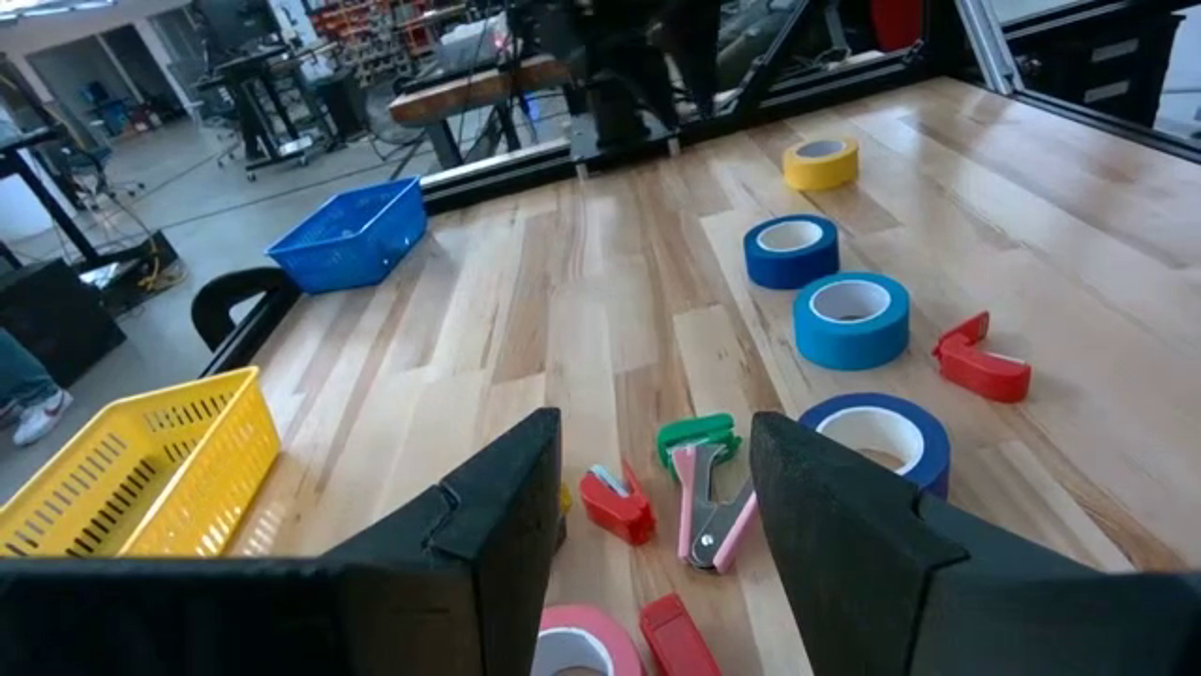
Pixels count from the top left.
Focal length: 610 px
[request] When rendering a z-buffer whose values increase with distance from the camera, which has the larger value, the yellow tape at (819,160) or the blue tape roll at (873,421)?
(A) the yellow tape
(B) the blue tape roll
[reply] (A)
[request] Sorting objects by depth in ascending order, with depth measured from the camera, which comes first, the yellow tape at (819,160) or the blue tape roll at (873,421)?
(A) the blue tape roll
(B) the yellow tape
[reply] (A)
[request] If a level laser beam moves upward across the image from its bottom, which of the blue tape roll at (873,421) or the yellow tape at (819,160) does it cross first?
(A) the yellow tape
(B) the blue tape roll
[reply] (B)
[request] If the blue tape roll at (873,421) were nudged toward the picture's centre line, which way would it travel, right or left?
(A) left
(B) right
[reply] (A)
